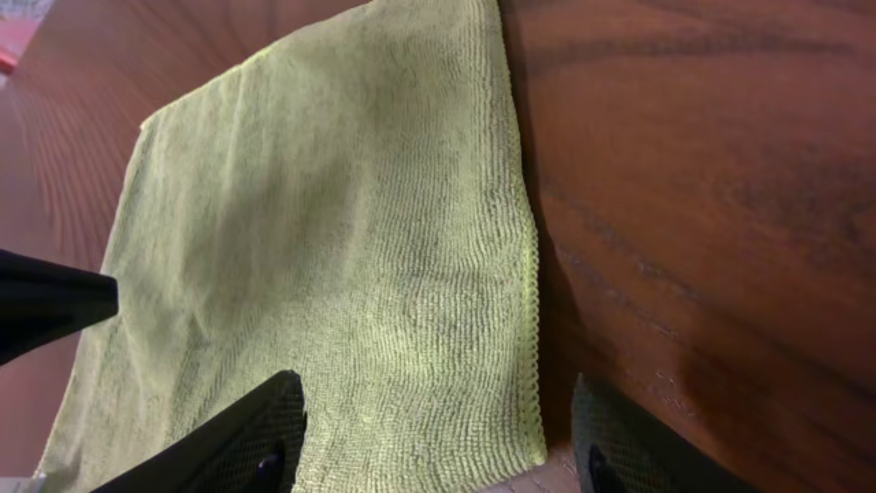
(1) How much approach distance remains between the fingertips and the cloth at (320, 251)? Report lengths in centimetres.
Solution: 10.4 cm
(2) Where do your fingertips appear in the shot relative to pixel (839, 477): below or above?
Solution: above
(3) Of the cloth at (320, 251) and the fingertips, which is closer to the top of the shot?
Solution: the cloth at (320, 251)
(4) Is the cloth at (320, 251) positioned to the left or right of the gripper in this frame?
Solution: left
